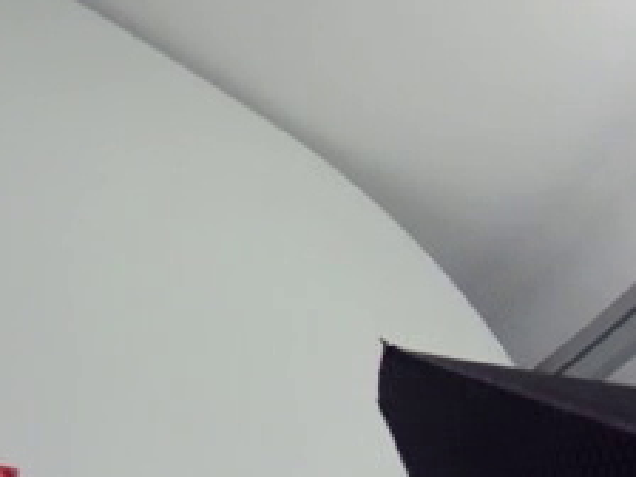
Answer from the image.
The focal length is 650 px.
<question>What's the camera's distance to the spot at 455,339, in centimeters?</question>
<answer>72.6 centimeters</answer>
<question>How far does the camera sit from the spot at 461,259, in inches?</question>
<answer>37.6 inches</answer>
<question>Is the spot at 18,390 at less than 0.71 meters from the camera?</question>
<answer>yes</answer>
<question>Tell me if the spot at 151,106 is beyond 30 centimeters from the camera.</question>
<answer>yes</answer>
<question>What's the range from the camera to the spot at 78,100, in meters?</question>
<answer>0.566 meters</answer>
